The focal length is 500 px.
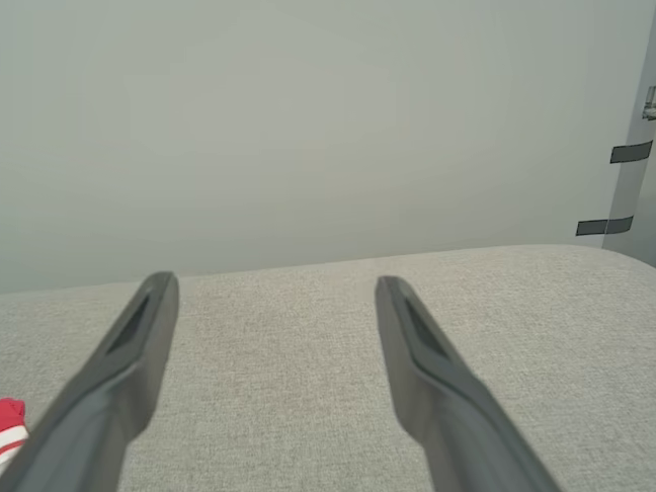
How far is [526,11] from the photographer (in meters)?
0.538

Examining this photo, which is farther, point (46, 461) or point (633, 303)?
point (633, 303)

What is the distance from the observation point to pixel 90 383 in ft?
0.237

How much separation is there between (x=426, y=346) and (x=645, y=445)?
0.240m

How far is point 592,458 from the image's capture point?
259 millimetres

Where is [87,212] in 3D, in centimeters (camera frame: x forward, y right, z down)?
(61.5, -31.4, -4.4)

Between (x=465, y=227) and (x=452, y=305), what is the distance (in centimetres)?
29.2

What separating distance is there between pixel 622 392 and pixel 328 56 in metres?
0.413

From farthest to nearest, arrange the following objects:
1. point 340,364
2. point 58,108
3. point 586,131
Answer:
1. point 586,131
2. point 58,108
3. point 340,364

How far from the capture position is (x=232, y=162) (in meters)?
0.596

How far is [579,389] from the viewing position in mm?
304

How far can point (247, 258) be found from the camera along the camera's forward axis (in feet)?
2.163

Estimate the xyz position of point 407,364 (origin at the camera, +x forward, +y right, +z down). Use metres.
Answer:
(0.087, 0.013, 0.020)

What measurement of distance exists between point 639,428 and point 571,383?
1.57 inches

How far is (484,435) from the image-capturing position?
73mm

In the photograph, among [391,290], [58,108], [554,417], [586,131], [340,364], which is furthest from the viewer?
[586,131]

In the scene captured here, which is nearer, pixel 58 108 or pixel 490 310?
pixel 490 310

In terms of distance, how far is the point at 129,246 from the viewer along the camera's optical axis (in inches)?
25.30

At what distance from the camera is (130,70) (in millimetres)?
537

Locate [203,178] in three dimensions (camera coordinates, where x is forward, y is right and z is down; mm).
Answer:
(604, -154, -84)

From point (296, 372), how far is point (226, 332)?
0.067m

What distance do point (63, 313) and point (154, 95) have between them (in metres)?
0.286

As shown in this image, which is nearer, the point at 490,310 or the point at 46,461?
the point at 46,461
